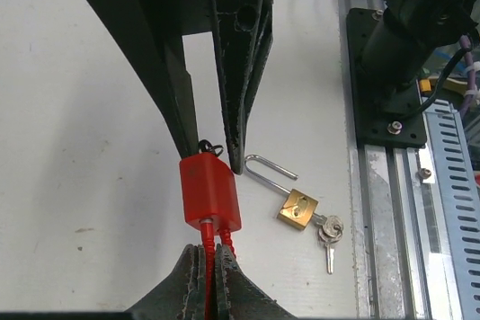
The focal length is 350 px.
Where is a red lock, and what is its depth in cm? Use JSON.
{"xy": [208, 180], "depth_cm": 15.6}
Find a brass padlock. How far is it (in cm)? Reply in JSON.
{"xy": [297, 209], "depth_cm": 30.8}
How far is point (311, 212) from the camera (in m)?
0.306
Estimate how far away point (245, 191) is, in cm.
32.3
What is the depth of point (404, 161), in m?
0.351
